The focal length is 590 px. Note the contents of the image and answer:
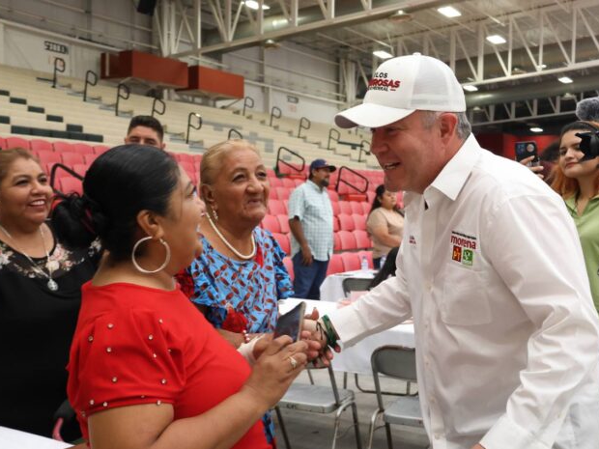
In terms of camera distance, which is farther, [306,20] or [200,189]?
[306,20]

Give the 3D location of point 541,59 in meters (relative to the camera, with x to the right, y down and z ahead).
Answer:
(6.42, -4.38, 15.66)

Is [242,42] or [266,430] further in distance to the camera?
[242,42]

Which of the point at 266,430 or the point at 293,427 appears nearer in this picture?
the point at 266,430

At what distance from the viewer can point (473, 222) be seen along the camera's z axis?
4.46 ft

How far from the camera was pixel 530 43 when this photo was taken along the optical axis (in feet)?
60.1

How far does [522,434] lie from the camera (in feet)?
3.78

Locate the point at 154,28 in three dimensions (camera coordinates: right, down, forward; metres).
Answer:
(-4.04, -5.46, 16.60)

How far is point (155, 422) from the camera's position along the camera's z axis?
101 centimetres

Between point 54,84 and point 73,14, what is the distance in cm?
235

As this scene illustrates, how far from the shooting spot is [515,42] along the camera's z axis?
18346mm

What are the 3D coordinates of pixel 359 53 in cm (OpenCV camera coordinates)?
(219, -619, 2148)

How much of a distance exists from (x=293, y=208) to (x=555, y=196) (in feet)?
16.0

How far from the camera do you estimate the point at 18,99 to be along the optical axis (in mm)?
11921

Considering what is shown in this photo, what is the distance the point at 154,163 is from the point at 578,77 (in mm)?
19449

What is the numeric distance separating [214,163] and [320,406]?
1.71 m

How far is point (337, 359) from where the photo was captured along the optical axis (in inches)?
138

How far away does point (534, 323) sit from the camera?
4.23ft

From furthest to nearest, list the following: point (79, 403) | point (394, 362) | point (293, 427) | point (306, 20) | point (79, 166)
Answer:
point (306, 20)
point (79, 166)
point (293, 427)
point (394, 362)
point (79, 403)

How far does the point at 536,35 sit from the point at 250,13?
915 centimetres

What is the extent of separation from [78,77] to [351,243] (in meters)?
9.88

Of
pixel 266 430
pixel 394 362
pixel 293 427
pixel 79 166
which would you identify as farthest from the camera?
pixel 79 166

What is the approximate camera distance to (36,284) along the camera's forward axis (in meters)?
2.07
